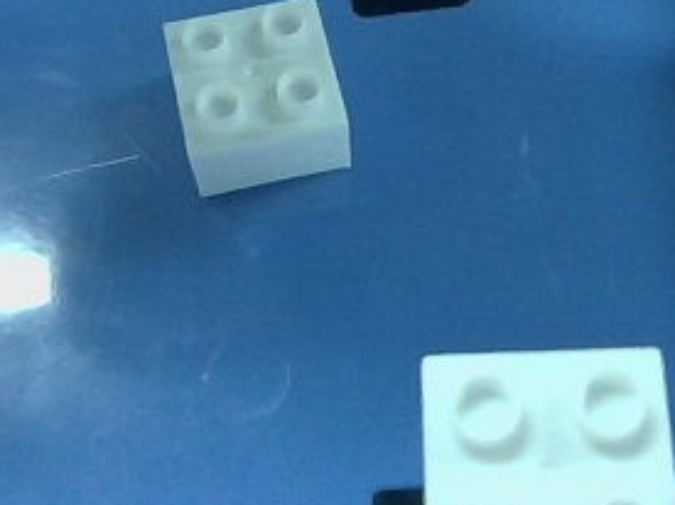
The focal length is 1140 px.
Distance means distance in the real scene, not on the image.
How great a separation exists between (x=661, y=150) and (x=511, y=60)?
3.9 cm

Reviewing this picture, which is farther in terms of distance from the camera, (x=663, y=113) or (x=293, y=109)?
(x=663, y=113)

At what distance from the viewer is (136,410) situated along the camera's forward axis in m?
0.224

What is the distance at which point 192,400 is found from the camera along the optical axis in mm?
224

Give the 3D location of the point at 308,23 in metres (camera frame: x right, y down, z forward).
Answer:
(-0.006, -0.046, 0.227)

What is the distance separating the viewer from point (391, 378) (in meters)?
0.224

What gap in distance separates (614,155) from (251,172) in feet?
0.255

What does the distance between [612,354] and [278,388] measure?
9.3 centimetres

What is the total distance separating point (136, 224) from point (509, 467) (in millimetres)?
121

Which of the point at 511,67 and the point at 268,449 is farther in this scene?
the point at 511,67

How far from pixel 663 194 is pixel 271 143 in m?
0.084

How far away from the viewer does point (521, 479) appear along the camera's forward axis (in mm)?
139

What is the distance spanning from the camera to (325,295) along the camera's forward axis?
0.759 feet

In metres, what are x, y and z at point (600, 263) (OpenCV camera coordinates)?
(0.054, 0.002, 0.232)

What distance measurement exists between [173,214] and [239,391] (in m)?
0.040

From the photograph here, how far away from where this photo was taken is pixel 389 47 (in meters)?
0.254

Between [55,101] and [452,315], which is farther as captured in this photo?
[55,101]

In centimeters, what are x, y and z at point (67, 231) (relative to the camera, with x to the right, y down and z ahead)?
(-5.4, -0.5, 23.9)

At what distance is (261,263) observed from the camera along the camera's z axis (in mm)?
234

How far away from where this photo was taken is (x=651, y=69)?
9.86 inches

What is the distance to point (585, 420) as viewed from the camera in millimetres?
140
